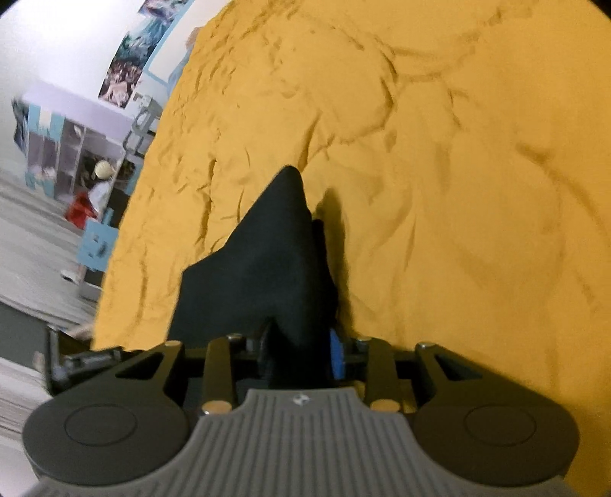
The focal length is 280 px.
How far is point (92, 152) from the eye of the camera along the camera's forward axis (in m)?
2.03

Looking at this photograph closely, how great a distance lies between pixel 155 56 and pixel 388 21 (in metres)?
1.91

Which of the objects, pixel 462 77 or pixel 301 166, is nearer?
pixel 462 77

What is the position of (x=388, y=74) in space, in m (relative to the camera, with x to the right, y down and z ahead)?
(0.081, -0.166, 0.215)

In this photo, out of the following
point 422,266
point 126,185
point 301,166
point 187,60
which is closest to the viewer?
point 422,266

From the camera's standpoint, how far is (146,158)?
109.4 centimetres

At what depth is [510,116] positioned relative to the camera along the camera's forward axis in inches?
4.62

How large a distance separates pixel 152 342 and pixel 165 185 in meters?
0.53

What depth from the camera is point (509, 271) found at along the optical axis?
0.318 ft

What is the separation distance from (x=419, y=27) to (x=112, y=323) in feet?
3.30

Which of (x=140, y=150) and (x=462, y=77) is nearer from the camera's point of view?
(x=462, y=77)

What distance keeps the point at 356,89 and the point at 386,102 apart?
52mm

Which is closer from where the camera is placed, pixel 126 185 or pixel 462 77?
pixel 462 77

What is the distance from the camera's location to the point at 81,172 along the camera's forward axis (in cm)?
215.3

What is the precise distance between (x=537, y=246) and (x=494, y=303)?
0.104ft

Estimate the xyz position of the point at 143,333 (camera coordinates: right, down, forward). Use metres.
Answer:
(-0.319, 0.159, 0.503)

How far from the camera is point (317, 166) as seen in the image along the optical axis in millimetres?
244

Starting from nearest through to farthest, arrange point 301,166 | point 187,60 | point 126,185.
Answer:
1. point 301,166
2. point 187,60
3. point 126,185

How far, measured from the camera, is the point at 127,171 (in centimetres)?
189.0

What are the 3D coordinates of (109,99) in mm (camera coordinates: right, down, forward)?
(-1510, -1231, 1628)

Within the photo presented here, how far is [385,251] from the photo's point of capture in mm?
154

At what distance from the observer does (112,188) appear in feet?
6.46

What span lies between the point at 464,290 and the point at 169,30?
205.4 centimetres
